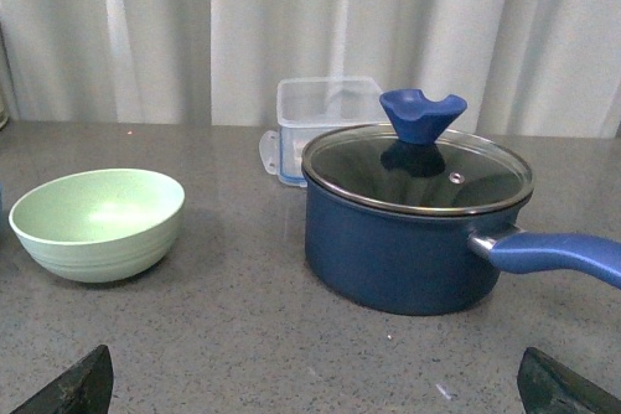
- Is the target, the green bowl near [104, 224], left or right of where the fingers are?
= left
- Would moving the gripper 700 mm in its pointing direction leave it still before the green bowl? Answer yes or no.
= No
